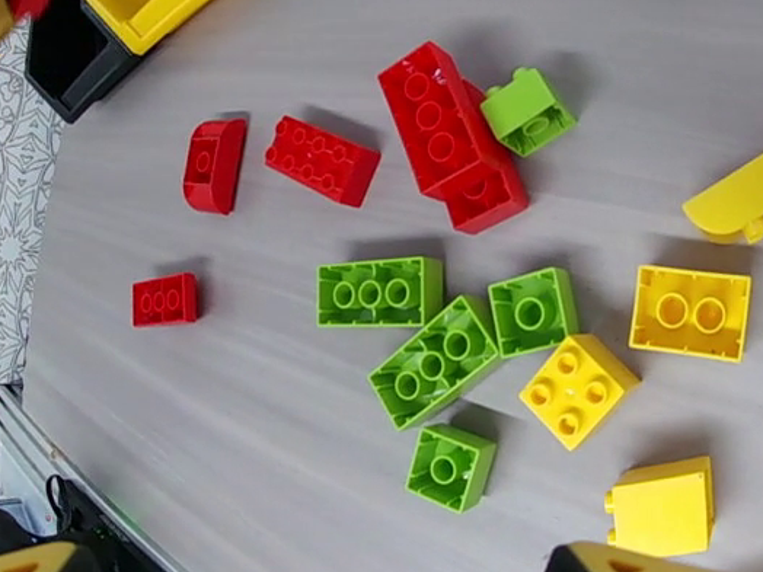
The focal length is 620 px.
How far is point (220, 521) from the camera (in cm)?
38.7
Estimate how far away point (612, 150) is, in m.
0.246
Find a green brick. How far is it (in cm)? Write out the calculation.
Pixel: (370, 291)
Endpoints: (380, 261), (380, 326)
Span in pixels = 326 - 261 = 65 px
Actual span ≈ 3.2 cm
Depth = focal length × actual span / span in pixels = 620 × 3.2 / 65 = 30.5 cm
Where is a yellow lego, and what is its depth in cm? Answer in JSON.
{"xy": [581, 383], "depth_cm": 21.2}
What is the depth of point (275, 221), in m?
0.372
